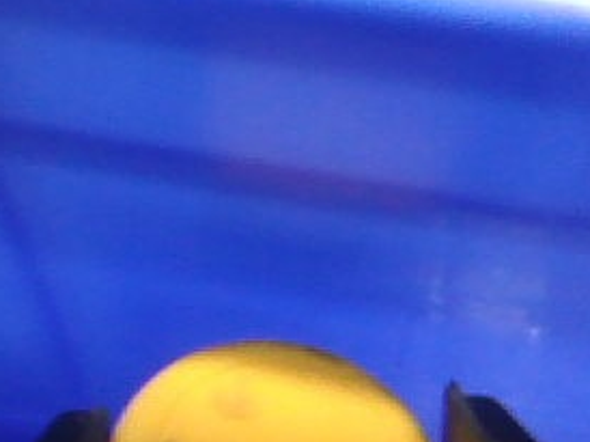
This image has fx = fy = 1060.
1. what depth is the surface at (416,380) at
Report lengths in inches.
6.4
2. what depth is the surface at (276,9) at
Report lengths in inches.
3.7
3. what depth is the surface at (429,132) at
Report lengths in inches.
4.2
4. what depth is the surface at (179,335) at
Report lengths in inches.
6.4
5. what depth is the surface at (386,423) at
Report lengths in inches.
4.4
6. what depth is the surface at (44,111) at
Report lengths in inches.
4.4
